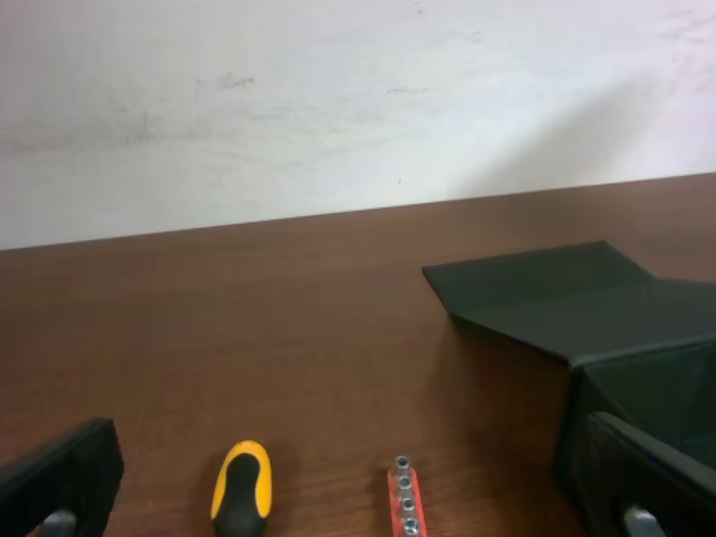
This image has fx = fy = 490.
Let me know the depth of pixel (x=351, y=394).
A) 55 centimeters
B) 34 centimeters
B) 34 centimeters

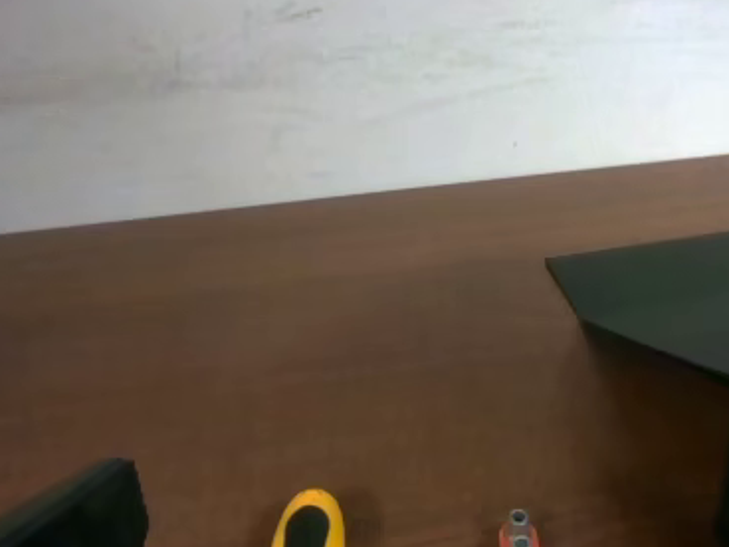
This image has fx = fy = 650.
Let me know the depth of pixel (x=133, y=8).
A) 54 centimeters
B) 28 centimeters
C) 8 centimeters
D) 15 centimeters
A) 54 centimeters

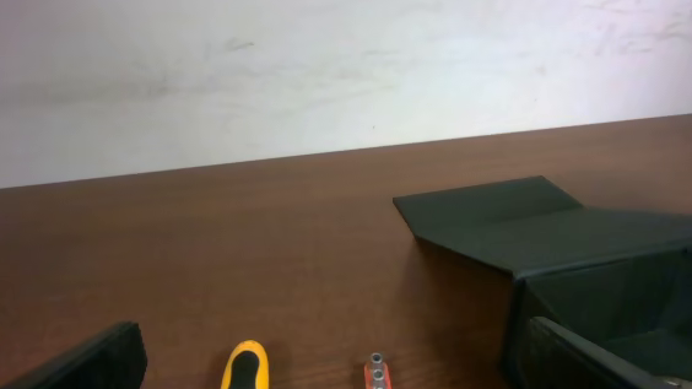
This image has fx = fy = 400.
Let me know the depth of pixel (x=627, y=258).
A) 26 centimeters
B) 17 centimeters
C) 40 centimeters
A) 26 centimeters

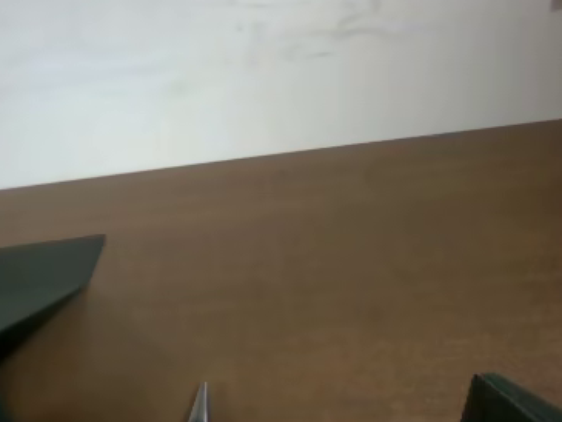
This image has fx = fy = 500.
Let me know the depth of pixel (x=290, y=276).
A) 20 centimeters
B) 41 centimeters
C) 172 centimeters
D) 84 centimeters
B) 41 centimeters

